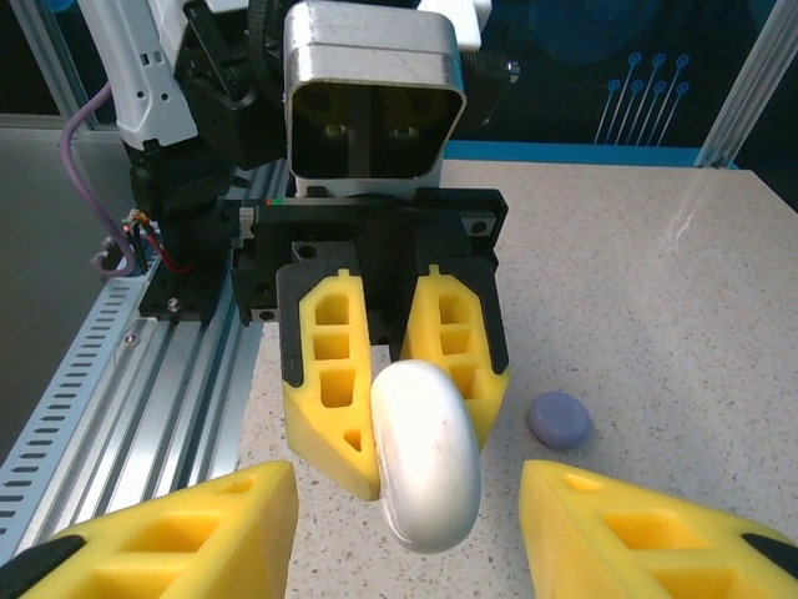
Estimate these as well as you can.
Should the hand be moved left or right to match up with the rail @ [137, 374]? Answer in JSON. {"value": "left"}
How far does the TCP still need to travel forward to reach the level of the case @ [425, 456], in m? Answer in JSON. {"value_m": 0.016}
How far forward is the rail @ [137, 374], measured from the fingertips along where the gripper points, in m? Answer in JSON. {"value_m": 0.286}
